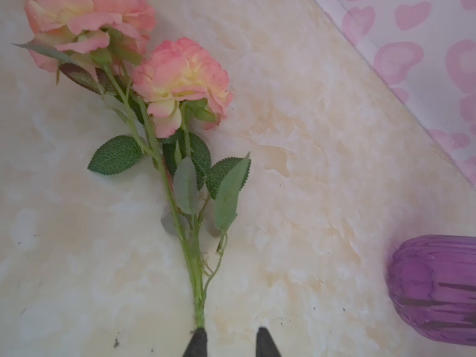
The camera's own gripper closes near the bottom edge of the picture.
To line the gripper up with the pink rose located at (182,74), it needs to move 3.1 centimeters to the left.
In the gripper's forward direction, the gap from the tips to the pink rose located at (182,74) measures 12.7 centimeters.
